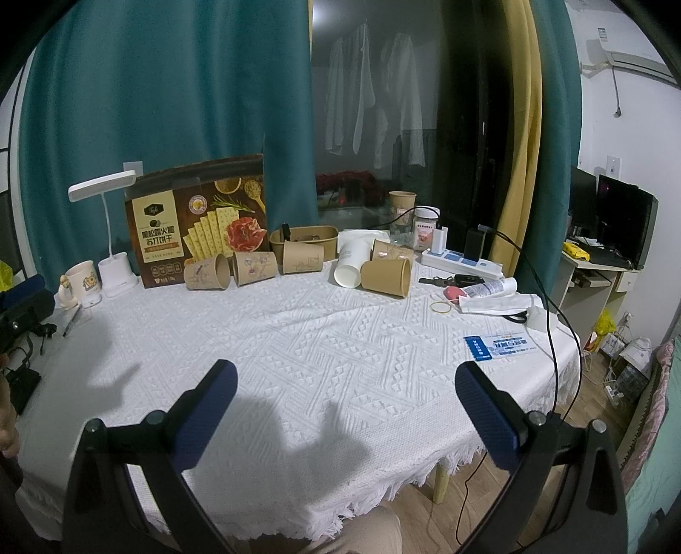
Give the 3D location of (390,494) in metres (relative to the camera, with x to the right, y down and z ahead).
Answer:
(0.053, 0.247, 0.232)

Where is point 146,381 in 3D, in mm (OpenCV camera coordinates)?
(-281, 136, 270)

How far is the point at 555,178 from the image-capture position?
662 mm

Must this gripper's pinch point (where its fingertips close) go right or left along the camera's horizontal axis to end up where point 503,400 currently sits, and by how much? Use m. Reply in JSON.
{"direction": "right", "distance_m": 0.055}

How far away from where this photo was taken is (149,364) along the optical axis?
29.9 cm

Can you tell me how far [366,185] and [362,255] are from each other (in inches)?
29.81

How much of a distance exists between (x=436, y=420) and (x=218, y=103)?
770mm

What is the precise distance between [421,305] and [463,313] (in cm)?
7.9

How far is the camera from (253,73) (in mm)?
441

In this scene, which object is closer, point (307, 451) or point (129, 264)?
point (307, 451)

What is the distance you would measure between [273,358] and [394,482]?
0.736 feet

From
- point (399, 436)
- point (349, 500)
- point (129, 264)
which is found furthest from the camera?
point (129, 264)

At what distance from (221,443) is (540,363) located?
43.7 cm

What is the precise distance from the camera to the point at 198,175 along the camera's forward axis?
0.444m

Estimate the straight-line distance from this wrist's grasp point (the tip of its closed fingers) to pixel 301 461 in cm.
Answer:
16.3

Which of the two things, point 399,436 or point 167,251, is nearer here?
point 399,436

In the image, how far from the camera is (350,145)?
1053 mm

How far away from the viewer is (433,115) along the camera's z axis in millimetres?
1085

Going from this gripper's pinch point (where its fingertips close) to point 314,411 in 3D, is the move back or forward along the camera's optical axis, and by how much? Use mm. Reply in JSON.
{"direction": "forward", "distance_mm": 137}

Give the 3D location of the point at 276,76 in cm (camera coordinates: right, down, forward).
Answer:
(-15.9, -47.9, 44.4)

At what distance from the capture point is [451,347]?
1.156ft

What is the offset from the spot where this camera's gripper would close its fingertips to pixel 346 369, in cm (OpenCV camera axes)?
(0.1, 7.2, 19.5)

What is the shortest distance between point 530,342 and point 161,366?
576mm

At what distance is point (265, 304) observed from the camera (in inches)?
18.15

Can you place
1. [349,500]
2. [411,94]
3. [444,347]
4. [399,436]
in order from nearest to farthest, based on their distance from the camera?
[349,500]
[399,436]
[444,347]
[411,94]

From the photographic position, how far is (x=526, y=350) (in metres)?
0.327

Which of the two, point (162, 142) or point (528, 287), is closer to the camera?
point (162, 142)
